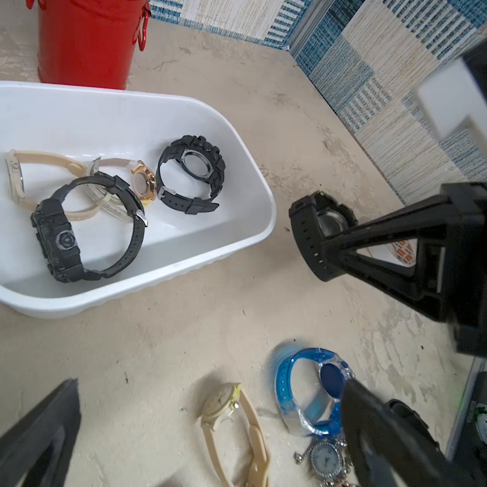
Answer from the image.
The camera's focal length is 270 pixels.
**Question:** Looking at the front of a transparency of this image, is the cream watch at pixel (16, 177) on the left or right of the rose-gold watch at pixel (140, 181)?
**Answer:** Left.

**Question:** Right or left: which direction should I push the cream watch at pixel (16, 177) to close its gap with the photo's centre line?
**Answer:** Right.

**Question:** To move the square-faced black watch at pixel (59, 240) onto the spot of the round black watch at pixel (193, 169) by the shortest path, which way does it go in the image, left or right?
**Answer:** Right.

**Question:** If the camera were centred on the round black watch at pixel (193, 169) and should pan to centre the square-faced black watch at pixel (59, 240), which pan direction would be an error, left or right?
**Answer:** Right.

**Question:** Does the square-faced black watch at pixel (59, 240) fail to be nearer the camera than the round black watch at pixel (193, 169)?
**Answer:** No.

